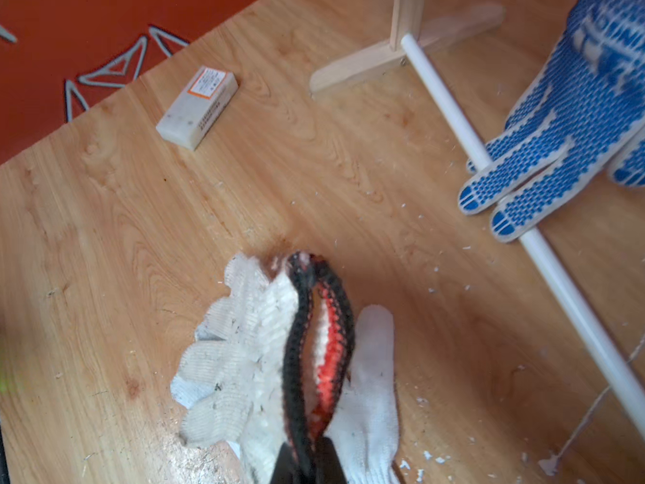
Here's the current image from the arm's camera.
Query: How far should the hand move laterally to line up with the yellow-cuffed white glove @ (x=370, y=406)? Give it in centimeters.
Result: Maybe 4.5 centimeters to the right.
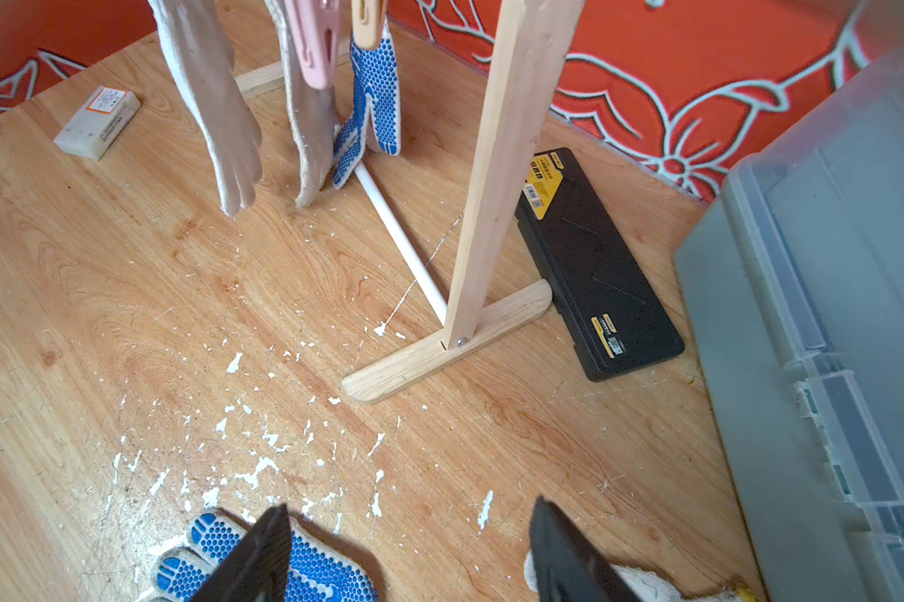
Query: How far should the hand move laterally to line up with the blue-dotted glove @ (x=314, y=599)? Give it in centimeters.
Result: Maybe 7.2 centimeters to the left.
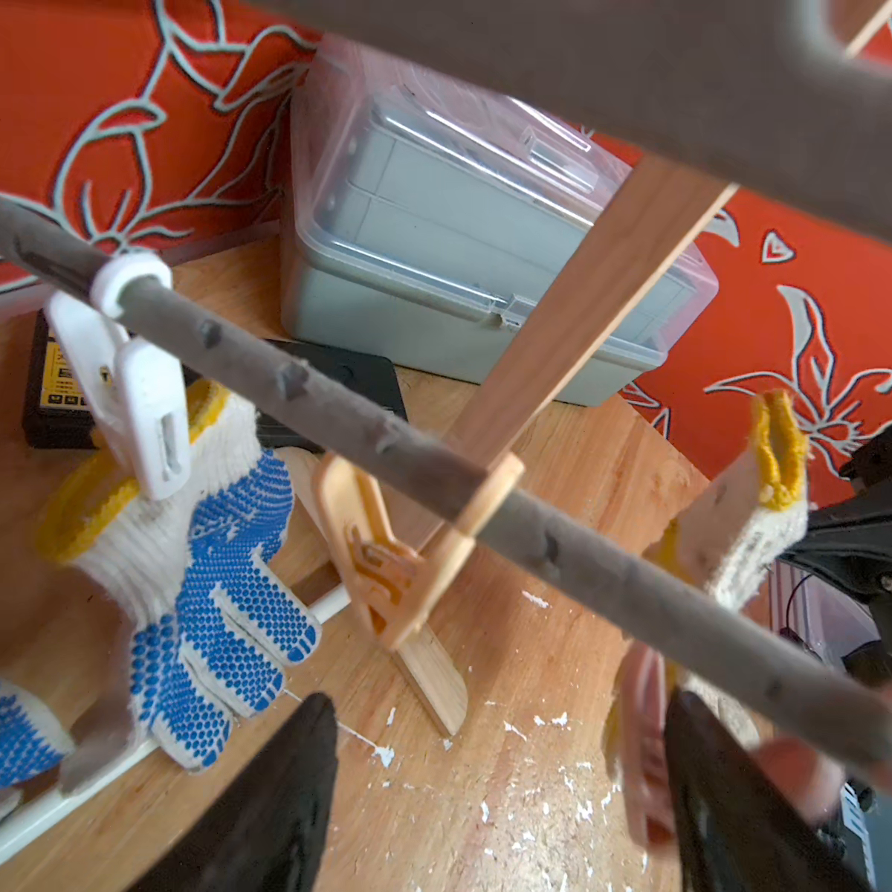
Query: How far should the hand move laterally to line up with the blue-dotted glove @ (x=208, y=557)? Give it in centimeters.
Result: Maybe 12.4 centimeters to the left.
